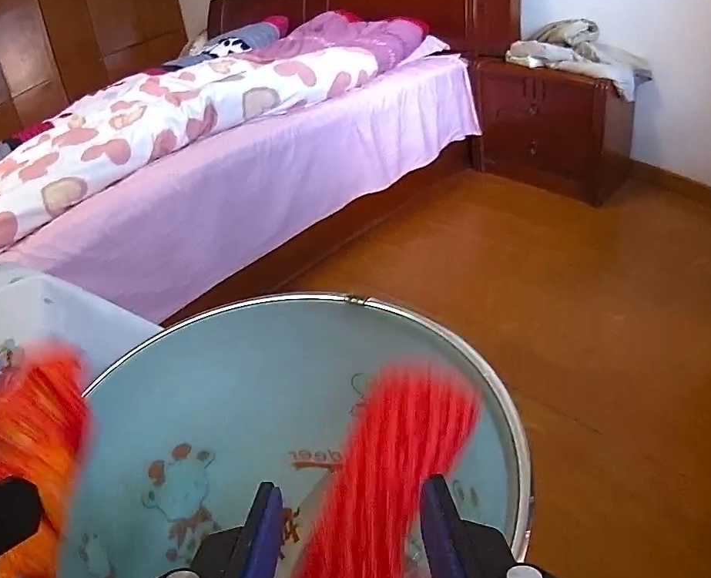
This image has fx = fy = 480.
Relative to the camera, pixel <567, 99> sits at a depth of 1426 mm.
Measured in 3D, the distance from the round pale-blue enamel basin at pixel <137, 407> to pixel <327, 330> is 116 mm.
Measured from the camera, the closer of the round pale-blue enamel basin at pixel <137, 407> and pixel <239, 50> is the round pale-blue enamel basin at pixel <137, 407>.
The distance from the camera to pixel <55, 415> is 138 mm.
Pixel <514, 246> and pixel <696, 502> sit about 908 mm from each other.
From pixel <567, 99> to pixel <239, 50> it is 1490 mm.
Looking through the camera, pixel <696, 502> is about 649 mm away.
